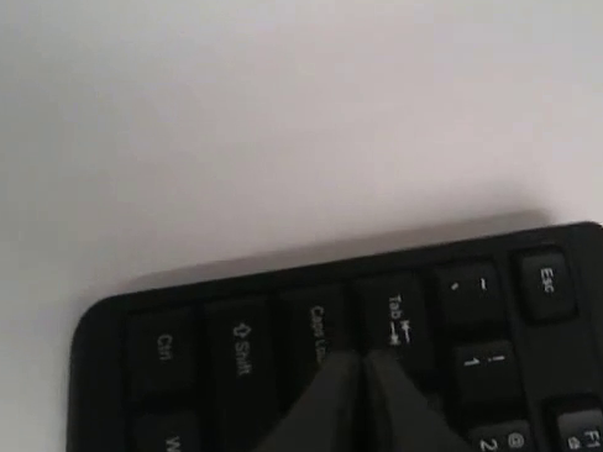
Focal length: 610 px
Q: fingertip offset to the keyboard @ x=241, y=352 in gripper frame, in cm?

left by 2.8 cm, then up by 0.0 cm, then forward by 2.9 cm

